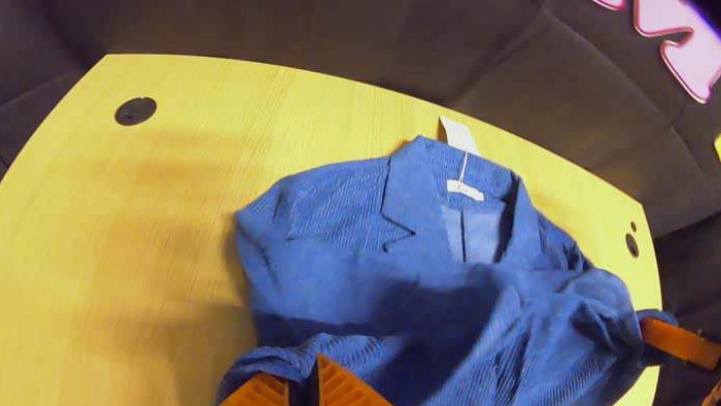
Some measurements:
Query: Depth to the yellow wooden table near (93, 279), please. In centimeters, please. Reply in plain English.
Result: It's roughly 24.0 centimetres from the lens.
Query: Depth to the spot at (107, 117), please. In centimeters, please. Reply in plain English.
Result: It's roughly 33.5 centimetres from the lens.
Query: Depth to the spot at (137, 110), please. In centimeters, please. Reply in plain English.
Result: It's roughly 34.9 centimetres from the lens.
Query: Depth to the spot at (440, 249), please. In centimeters, please. Reply in plain English.
Result: It's roughly 32.7 centimetres from the lens.
Query: Depth to the spot at (251, 322), please. In centimeters, please. Reply in plain English.
Result: It's roughly 26.3 centimetres from the lens.
Query: Depth to the spot at (389, 162), please. In centimeters, please. Reply in plain English.
Result: It's roughly 37.3 centimetres from the lens.
Query: If I'm looking through this camera, how far away is the spot at (181, 191)? In centimeters, please. Reply in plain English.
Result: I'd say 31.7 centimetres.
Query: If I'm looking through this camera, how far away is the spot at (182, 387)? In centimeters, please. Reply in plain English.
Result: Roughly 21.2 centimetres from the viewpoint.
